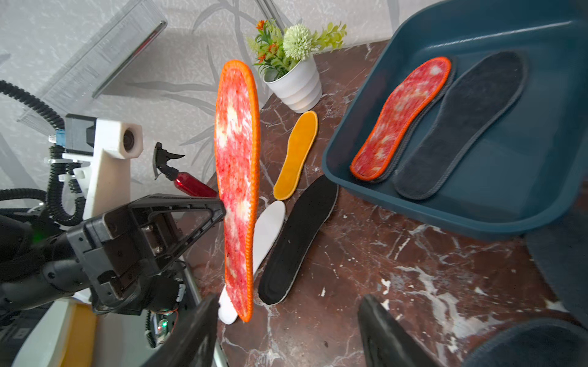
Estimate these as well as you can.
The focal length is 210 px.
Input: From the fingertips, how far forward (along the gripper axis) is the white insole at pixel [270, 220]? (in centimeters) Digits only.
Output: 28.5
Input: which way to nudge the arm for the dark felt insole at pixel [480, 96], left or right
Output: right
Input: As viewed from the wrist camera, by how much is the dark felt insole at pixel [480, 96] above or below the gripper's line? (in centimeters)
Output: 6.2 up
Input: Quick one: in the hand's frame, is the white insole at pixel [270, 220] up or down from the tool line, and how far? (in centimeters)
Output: 16.3 down
